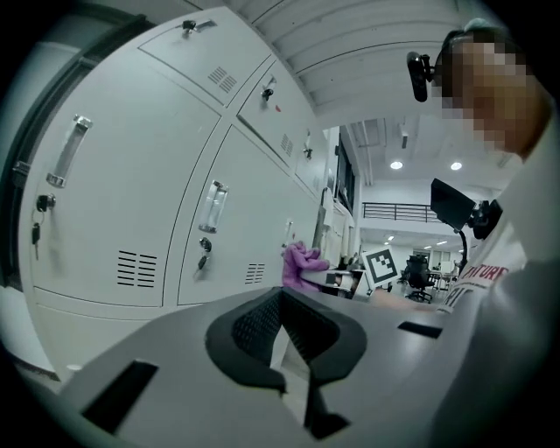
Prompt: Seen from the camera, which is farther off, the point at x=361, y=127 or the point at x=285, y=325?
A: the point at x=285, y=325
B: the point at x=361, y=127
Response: B

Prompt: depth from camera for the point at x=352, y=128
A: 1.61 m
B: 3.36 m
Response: B

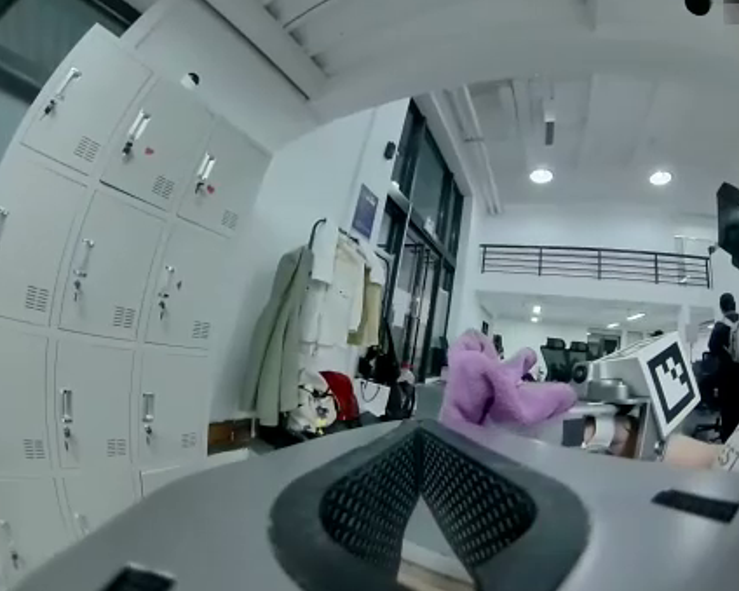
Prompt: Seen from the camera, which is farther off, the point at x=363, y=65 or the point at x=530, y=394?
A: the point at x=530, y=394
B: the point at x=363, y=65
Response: B

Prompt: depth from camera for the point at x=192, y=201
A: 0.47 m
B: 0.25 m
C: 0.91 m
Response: C

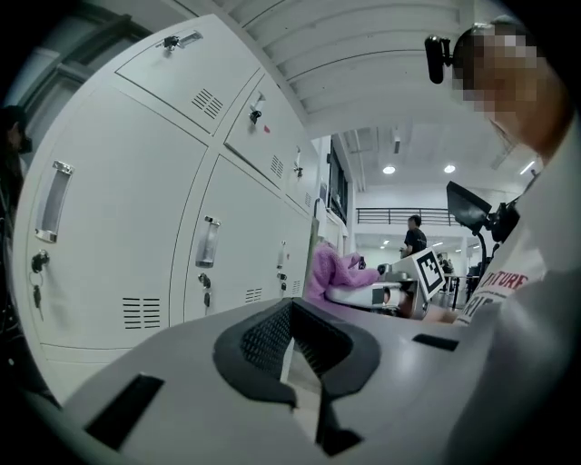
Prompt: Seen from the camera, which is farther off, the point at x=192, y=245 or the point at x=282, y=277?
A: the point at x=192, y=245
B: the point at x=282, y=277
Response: B

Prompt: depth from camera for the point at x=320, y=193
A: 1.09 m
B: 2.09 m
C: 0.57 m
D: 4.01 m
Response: B

